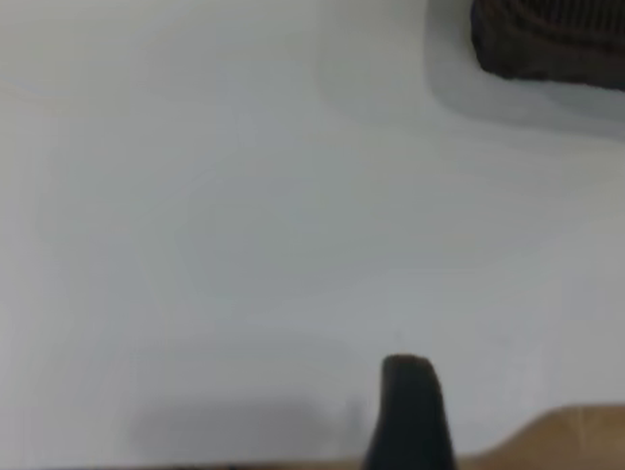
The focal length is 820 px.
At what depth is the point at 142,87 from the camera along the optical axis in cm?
49.0

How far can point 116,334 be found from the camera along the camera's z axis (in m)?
0.463

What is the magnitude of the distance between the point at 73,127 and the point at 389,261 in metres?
0.200

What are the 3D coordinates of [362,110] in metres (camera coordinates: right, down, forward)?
(0.030, -0.075, 0.494)

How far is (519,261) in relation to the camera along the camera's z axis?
48.0cm

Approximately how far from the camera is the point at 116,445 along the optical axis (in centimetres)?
45.2

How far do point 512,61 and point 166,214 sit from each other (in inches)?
8.33

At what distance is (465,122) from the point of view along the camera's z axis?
495 millimetres

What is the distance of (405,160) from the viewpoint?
489 mm

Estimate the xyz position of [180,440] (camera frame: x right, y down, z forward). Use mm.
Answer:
(-72, 112, 454)

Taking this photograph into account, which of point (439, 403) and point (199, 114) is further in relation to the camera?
point (199, 114)

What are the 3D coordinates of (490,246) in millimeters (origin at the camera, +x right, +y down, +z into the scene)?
(104, 7, 481)

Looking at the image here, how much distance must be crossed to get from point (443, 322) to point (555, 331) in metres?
0.064

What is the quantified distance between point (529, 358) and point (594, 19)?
207 mm

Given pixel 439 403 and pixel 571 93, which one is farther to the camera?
pixel 571 93

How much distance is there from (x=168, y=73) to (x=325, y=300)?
0.165m

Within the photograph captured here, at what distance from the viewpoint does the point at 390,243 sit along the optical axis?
0.479 metres

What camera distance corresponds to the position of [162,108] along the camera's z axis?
0.488 meters

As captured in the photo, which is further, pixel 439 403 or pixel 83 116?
pixel 83 116

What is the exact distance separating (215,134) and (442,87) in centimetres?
13.9

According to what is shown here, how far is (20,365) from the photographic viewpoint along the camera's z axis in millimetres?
458
